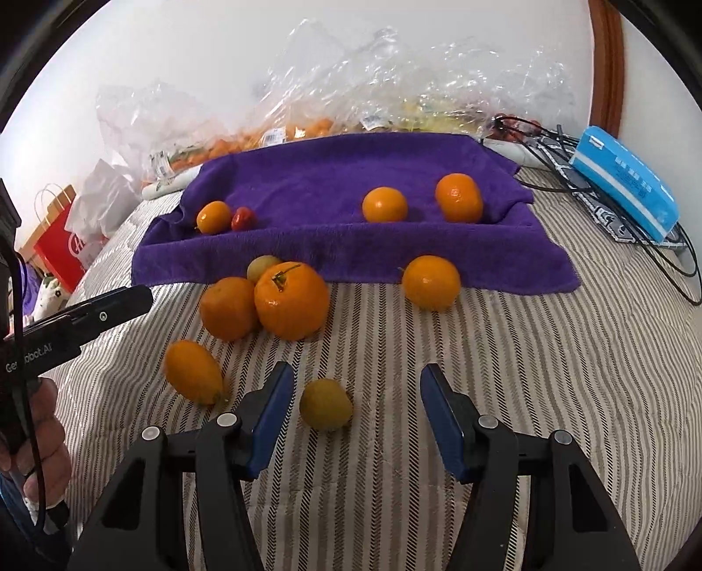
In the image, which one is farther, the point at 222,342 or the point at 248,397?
the point at 222,342

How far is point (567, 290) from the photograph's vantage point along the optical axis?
5.94 inches

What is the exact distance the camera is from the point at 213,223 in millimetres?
224

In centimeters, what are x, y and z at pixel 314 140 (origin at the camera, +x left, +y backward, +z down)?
(5.2, -29.8, -20.1)

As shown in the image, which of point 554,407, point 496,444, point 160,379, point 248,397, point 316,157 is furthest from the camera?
point 316,157

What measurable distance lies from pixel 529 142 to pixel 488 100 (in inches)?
3.24

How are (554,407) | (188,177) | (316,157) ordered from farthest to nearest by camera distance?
(188,177) > (316,157) > (554,407)

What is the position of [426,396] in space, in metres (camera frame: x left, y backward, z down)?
(-0.030, -0.106, 0.041)

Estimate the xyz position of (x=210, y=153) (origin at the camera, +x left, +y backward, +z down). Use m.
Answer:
(0.263, -0.386, -0.262)

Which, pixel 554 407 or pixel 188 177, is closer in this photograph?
pixel 554 407

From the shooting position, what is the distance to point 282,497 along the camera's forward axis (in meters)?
0.099

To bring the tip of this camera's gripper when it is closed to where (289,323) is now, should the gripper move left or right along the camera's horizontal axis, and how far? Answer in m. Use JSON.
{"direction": "left", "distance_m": 0.035}

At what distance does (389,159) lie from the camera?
289 millimetres

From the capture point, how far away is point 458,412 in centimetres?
7.9

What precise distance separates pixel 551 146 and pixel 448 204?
0.250 m

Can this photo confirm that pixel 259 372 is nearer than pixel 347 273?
Yes

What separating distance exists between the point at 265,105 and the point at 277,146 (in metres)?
0.149

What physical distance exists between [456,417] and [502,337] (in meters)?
0.084

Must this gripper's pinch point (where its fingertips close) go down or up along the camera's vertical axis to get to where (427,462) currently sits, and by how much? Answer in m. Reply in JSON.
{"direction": "down", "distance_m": 0.038}

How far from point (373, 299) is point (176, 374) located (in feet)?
0.413

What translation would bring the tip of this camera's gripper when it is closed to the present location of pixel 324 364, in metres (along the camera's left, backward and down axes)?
(0.018, -0.015, -0.001)

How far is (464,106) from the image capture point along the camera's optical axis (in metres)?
0.257

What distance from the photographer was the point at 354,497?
9.7 centimetres

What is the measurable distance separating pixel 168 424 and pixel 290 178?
280 mm

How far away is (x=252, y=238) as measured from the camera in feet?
0.559

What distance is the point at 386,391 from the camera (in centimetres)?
13.1

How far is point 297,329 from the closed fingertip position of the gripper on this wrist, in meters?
0.039
